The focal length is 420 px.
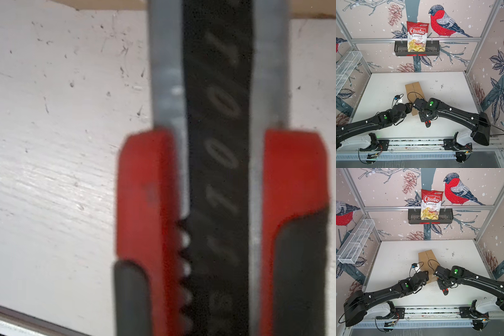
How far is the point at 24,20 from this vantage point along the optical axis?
0.755 feet

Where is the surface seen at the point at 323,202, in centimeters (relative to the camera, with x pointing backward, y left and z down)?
(-5.0, -2.0, 0.4)

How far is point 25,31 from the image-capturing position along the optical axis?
0.759 ft

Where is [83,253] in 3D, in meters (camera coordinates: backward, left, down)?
(-0.251, 0.046, 0.046)

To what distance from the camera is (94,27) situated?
22.4cm

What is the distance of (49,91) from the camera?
235 millimetres

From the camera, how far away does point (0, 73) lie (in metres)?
0.24

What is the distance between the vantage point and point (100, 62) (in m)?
0.23

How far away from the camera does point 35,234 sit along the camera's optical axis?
0.25 metres

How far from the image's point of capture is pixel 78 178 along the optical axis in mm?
242

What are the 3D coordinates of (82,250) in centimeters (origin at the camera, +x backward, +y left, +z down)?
(-25.1, 4.6, 4.5)

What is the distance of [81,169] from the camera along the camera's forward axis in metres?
0.24
